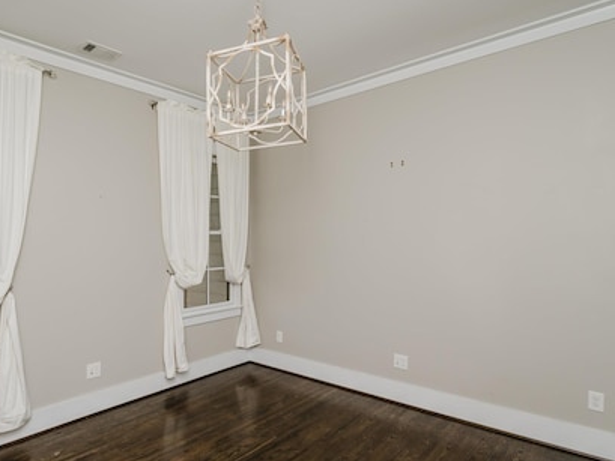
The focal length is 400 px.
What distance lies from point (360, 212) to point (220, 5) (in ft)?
6.89

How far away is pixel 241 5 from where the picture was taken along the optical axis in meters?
2.54

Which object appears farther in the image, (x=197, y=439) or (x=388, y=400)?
(x=388, y=400)

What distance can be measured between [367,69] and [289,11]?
47.2 inches

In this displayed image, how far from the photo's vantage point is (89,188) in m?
3.08

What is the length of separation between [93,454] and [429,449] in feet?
7.43

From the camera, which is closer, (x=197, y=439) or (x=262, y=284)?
(x=197, y=439)

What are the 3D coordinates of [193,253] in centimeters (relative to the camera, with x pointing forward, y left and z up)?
(385, 115, -23)

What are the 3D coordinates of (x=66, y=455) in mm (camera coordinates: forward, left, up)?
(2378, 1598, -1501)

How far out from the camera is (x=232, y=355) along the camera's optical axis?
14.2 feet

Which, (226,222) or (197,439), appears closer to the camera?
(197,439)

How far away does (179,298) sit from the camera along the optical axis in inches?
147

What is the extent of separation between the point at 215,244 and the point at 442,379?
2531 mm

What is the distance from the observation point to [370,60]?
3.51m

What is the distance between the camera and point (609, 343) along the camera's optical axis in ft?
9.40

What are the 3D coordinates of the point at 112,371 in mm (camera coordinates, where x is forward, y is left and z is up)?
(3148, 1668, -1204)

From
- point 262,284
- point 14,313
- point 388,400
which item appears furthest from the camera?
point 262,284

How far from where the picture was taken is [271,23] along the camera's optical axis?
2790 millimetres

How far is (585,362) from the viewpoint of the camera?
115 inches

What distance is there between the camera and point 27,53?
274 cm

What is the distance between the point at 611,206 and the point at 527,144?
636 millimetres

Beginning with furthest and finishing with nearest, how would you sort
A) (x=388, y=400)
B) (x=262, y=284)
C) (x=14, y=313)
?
(x=262, y=284) → (x=388, y=400) → (x=14, y=313)

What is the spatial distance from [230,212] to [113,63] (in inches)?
69.5
